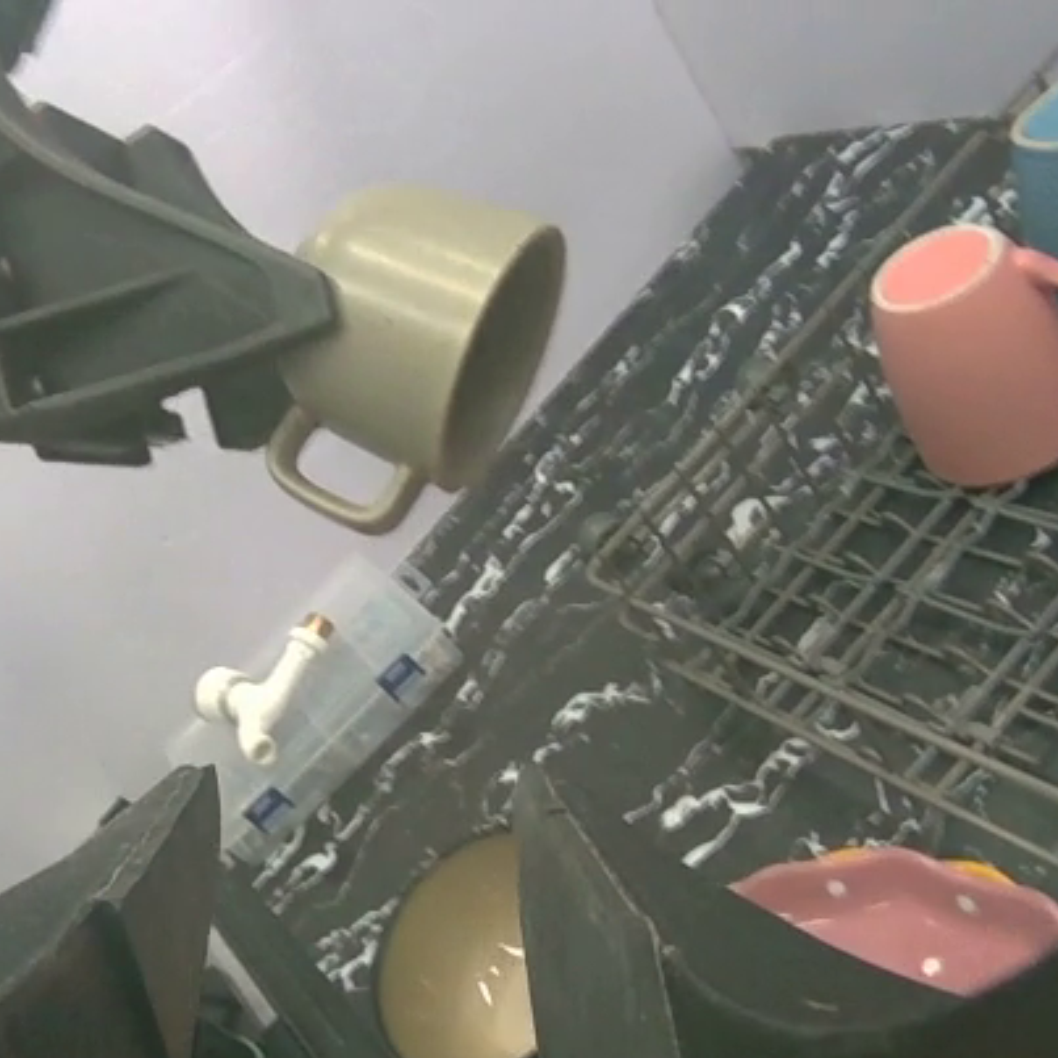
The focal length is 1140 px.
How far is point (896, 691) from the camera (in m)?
0.52
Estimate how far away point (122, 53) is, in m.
0.72
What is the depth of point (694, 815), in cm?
55.0
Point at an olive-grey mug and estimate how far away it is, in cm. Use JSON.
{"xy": [431, 332], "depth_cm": 24.5}
